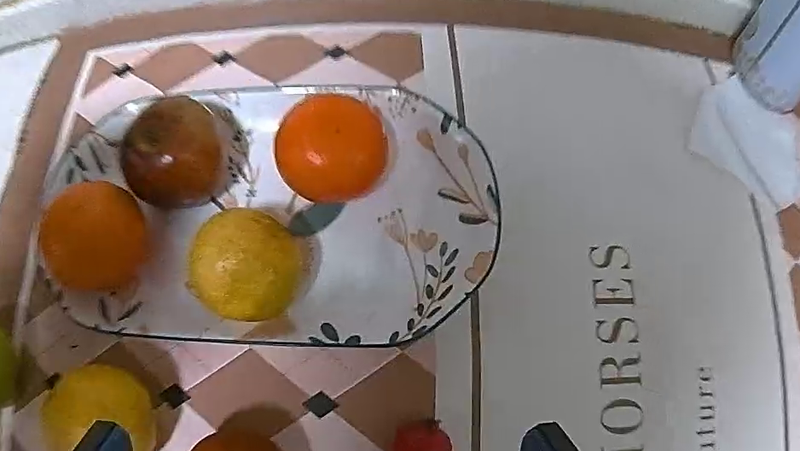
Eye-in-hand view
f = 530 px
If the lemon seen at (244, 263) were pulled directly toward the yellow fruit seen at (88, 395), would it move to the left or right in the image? left
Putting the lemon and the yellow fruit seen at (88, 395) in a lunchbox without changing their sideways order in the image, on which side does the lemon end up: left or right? right
